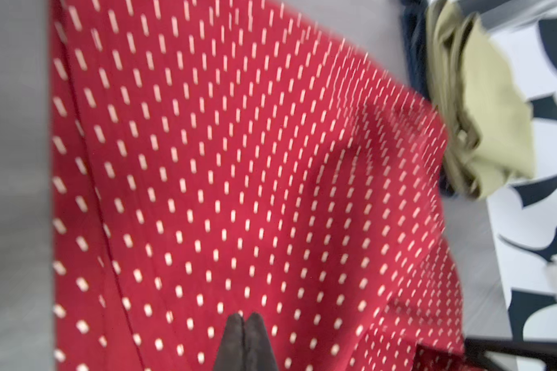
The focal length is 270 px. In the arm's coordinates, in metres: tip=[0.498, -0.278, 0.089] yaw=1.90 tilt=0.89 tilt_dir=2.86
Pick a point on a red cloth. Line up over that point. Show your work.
Red cloth: at (221, 152)
Spot straight below the gripper: (169, 302)
Gap right in the image ≈ 0.026 m
Gap up in the image ≈ 0.080 m
Image right, in the arm's axes = (cos(yaw), sin(yaw)) = (cos(1.90), sin(1.90)) = (-0.323, 0.946)
Image up, in the arm's axes = (-sin(yaw), cos(yaw)) = (-0.946, -0.323)
Move = gap right × image right + gap up × image up = 0.026 × (-0.323, 0.946) + 0.080 × (-0.946, -0.323) = (-0.084, -0.001) m
Target = tip + move = (0.498, -0.278) + (-0.084, -0.001) = (0.414, -0.279) m
Distance to move = √((-0.084)² + (-0.001)²) = 0.084 m
Lined up before moving (within 0.02 m)? 0.084 ≥ 0.02, so no
